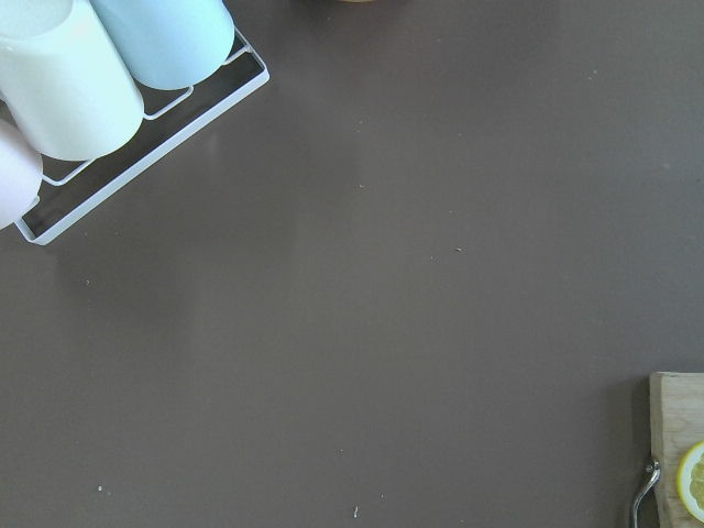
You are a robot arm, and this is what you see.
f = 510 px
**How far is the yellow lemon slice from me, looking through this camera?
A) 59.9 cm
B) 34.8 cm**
B) 34.8 cm

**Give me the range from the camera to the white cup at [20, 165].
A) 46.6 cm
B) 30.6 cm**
B) 30.6 cm

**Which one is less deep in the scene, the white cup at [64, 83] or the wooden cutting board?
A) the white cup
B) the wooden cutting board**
A) the white cup

